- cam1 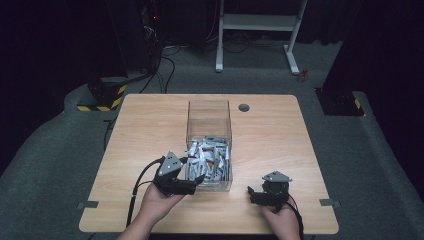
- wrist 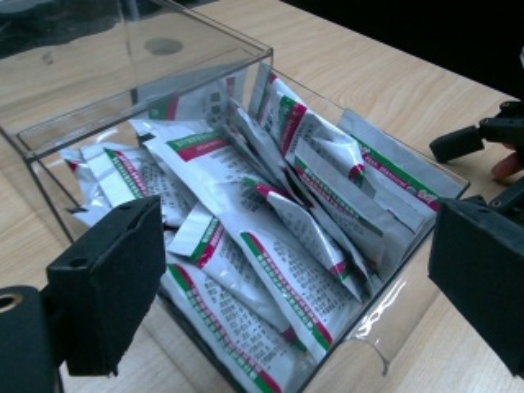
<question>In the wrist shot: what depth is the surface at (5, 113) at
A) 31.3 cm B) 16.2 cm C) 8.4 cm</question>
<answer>A</answer>
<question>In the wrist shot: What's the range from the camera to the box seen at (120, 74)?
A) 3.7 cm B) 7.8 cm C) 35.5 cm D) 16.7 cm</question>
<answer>C</answer>
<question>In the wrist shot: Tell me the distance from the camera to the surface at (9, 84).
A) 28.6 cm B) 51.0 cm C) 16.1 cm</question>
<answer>A</answer>
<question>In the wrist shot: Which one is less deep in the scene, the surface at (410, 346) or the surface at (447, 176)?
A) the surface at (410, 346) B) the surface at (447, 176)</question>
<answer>B</answer>
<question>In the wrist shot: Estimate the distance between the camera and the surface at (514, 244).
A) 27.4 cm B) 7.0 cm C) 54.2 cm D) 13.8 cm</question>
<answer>B</answer>
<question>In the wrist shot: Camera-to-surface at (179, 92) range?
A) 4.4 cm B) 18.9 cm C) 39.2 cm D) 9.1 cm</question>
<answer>B</answer>
